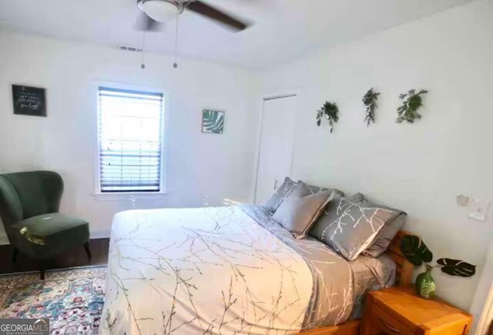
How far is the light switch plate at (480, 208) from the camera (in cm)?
166.6
